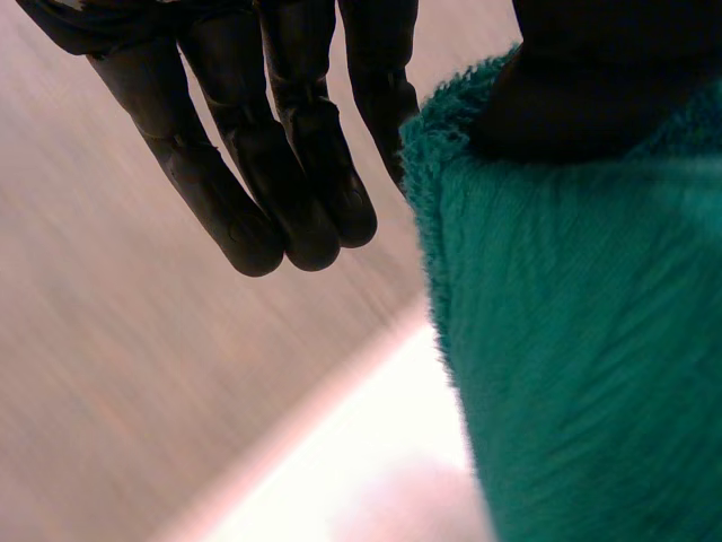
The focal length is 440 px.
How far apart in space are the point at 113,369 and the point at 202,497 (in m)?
0.183

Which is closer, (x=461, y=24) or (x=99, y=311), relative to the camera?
(x=99, y=311)

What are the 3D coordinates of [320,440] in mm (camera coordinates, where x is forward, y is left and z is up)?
(510, 47, -192)

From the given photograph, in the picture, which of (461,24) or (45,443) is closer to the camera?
(45,443)

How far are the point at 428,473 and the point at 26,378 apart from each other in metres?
0.408

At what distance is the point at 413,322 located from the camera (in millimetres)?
591

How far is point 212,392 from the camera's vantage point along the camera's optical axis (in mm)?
504

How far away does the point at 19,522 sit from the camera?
1.442ft

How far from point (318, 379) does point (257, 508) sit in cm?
15.4

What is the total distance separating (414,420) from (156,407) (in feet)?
0.931

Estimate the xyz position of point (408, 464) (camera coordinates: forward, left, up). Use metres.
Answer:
(0.451, -0.048, -0.194)

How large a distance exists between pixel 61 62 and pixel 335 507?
514mm

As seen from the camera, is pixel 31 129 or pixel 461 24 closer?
pixel 31 129

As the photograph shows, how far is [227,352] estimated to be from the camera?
506 millimetres

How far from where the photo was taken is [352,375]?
559 millimetres

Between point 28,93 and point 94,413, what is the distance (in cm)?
32.4

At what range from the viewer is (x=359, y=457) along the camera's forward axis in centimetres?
47.7

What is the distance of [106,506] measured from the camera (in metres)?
0.472

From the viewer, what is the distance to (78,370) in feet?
1.474

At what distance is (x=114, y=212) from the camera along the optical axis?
1.483 feet

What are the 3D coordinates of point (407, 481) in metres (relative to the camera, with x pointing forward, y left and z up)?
(0.437, -0.045, -0.205)
